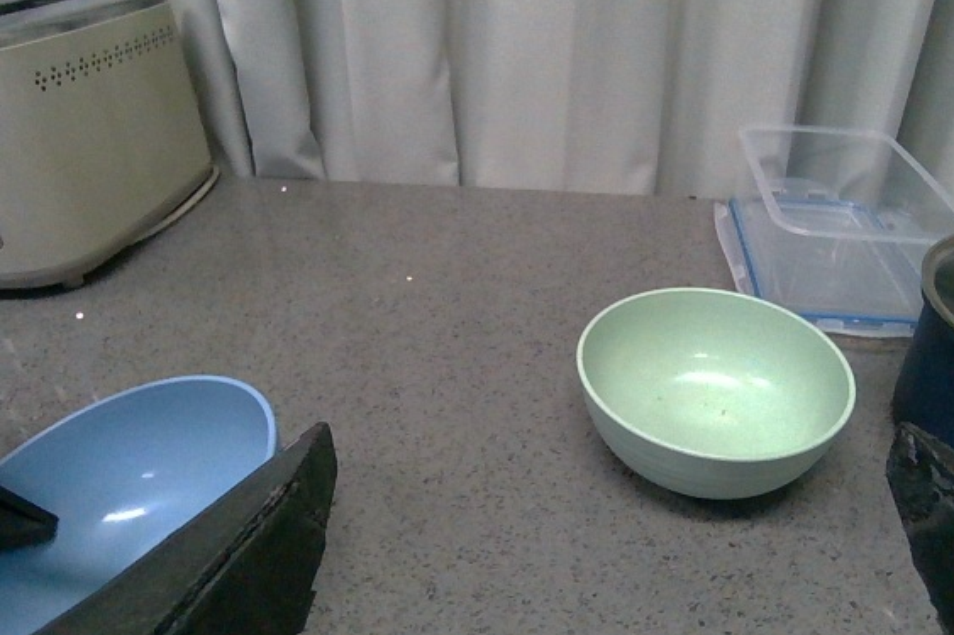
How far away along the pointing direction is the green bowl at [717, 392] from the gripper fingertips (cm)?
approximately 23.3cm

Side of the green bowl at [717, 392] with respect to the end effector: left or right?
right

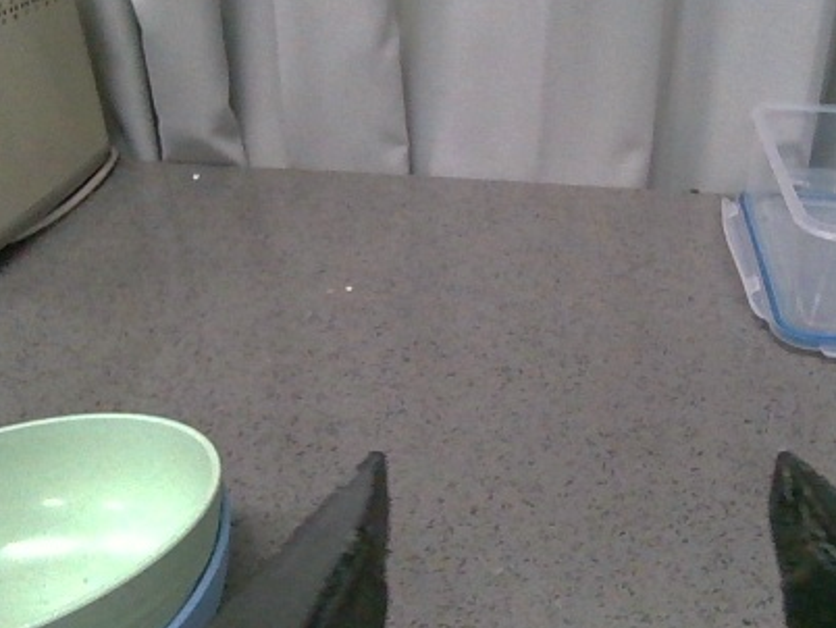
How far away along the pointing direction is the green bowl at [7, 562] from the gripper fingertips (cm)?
approximately 14.1cm

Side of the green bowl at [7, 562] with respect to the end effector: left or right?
left

